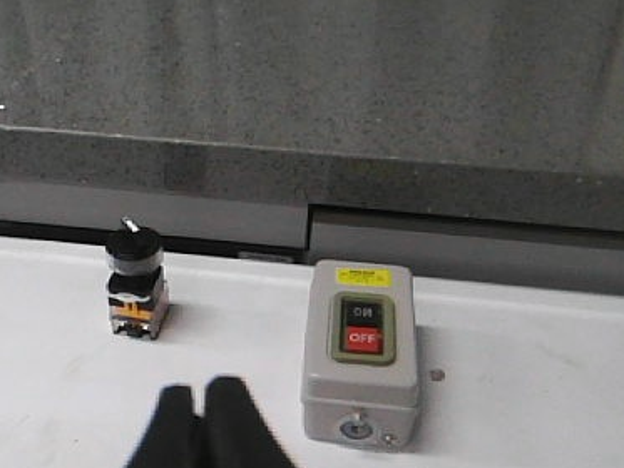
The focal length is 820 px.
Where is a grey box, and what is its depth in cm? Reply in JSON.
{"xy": [362, 378], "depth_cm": 40.4}
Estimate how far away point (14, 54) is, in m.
0.614
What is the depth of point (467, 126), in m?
0.509
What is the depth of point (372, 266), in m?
0.470
